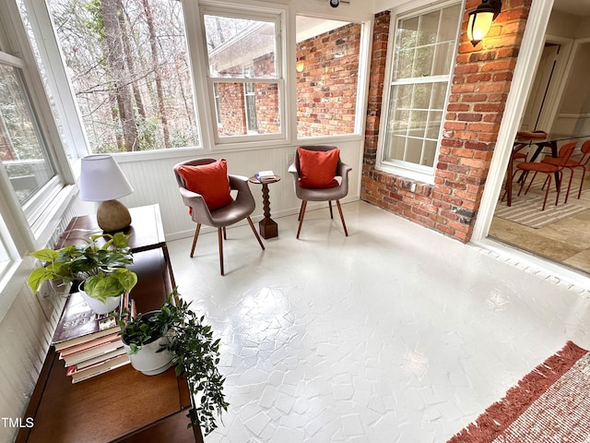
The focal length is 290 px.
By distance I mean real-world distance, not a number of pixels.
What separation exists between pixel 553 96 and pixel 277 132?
515cm

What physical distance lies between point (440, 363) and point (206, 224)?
1726mm

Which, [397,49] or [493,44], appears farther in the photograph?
[397,49]

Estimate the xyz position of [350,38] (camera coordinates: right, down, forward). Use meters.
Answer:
(0.64, -2.11, 3.30)

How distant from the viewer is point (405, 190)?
124 inches

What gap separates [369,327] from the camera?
173 centimetres

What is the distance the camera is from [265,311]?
188 cm

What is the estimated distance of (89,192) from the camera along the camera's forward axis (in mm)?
1441

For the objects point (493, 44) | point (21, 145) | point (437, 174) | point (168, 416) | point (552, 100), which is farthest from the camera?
point (552, 100)

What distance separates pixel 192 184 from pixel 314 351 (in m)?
1.52

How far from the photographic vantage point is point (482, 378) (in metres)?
1.39

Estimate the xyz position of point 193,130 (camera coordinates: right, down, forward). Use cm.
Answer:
(-95, -85, 267)

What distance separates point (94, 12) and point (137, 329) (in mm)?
2474

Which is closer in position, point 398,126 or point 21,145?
point 21,145

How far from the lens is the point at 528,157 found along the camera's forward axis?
5254 mm

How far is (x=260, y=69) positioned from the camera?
9.20ft

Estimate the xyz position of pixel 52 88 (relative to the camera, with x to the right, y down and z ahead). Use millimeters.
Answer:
(-1754, -962, 2072)

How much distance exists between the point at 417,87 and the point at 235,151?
77.3 inches

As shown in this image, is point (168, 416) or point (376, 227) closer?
point (168, 416)

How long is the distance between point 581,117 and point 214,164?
6.67 metres

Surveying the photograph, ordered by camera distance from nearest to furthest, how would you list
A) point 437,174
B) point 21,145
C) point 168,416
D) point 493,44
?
1. point 168,416
2. point 21,145
3. point 493,44
4. point 437,174

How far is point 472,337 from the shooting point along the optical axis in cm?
163

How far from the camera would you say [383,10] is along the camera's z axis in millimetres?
2938
